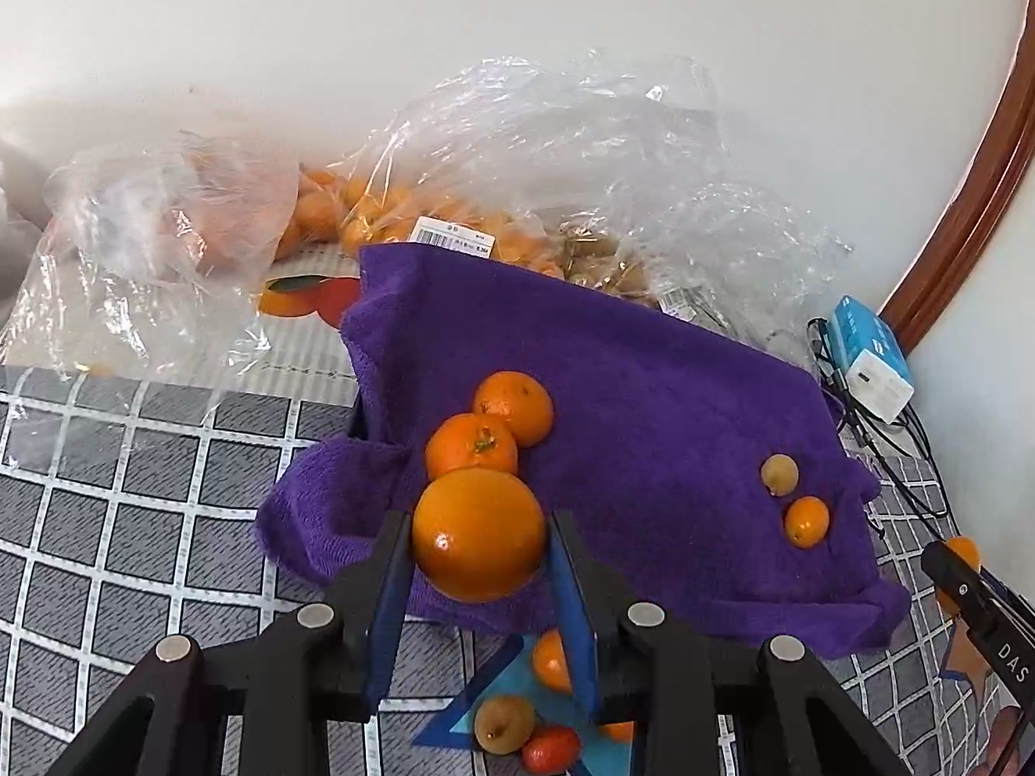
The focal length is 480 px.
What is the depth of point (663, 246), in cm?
35.1
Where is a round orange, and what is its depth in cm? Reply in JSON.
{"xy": [479, 534], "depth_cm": 10.3}
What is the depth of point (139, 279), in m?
0.215
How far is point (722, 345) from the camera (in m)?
0.318
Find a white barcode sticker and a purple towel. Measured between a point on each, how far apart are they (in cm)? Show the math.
White barcode sticker: at (453, 237), depth ≈ 31.4 cm
Purple towel: at (628, 399), depth ≈ 29.7 cm
Gap across the image ≈ 15.7 cm
Depth gap = 31.4 − 29.7 = 1.7 cm
Total distance = √(gap across the image² + depth gap²) = √(15.7² + 1.7²) = 15.8 cm
